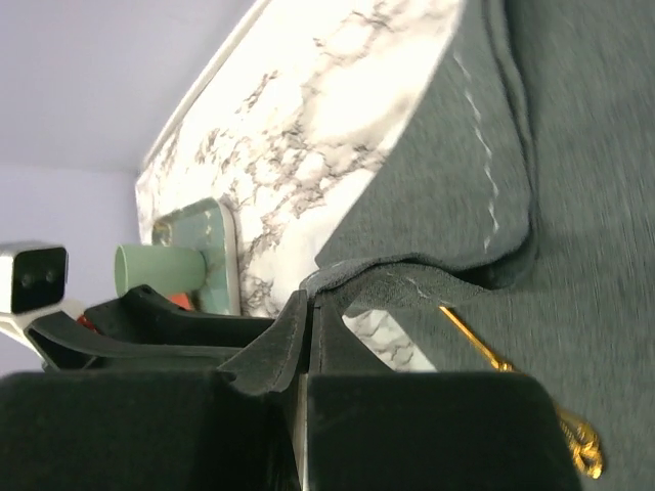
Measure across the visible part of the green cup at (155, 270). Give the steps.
Physical size ~ 11.9 cm
Endpoints: (115, 270), (205, 270)
Size in the image = 205 - 115 = 90 px
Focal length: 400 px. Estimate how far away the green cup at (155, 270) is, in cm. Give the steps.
Depth = focal length * physical size / size in the image = 400 * 11.9 / 90 = 52.9 cm
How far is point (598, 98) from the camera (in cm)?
19.3
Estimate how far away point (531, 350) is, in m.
0.222
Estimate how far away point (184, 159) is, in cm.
62.7
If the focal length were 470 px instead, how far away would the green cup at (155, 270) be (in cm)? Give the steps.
Depth = focal length * physical size / size in the image = 470 * 11.9 / 90 = 62.1 cm
